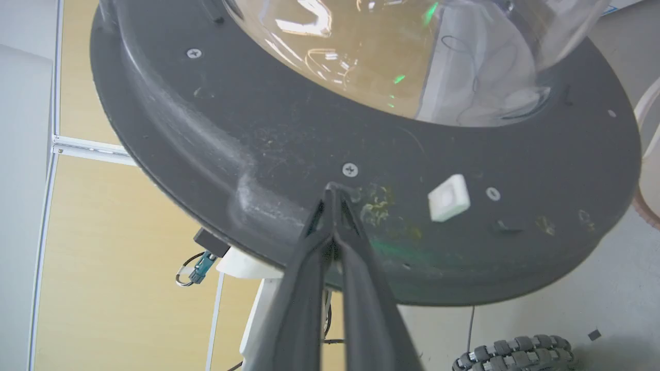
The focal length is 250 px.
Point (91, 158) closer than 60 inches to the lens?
Yes.

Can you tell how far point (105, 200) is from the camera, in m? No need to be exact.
Looks like 0.73 metres.

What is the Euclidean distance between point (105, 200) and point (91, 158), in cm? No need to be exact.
Roughly 13 centimetres in a straight line.

